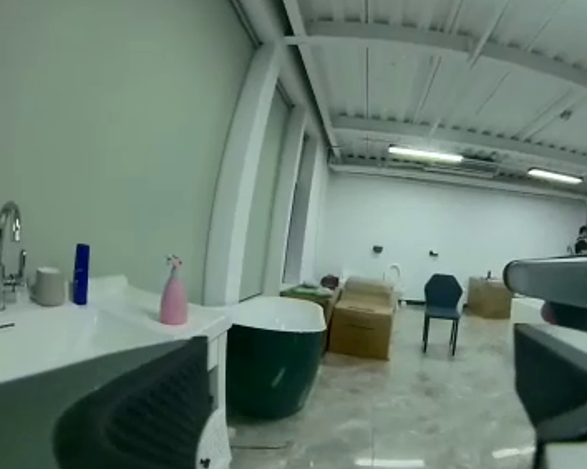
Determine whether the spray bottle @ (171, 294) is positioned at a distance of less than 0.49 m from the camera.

No

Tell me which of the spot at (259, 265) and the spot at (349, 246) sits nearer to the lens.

The spot at (259, 265)

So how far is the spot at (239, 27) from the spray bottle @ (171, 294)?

1.82 m

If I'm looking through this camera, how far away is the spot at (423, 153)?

3.17 m

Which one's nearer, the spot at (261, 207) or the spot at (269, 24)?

The spot at (269, 24)

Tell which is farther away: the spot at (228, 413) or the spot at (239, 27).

The spot at (239, 27)

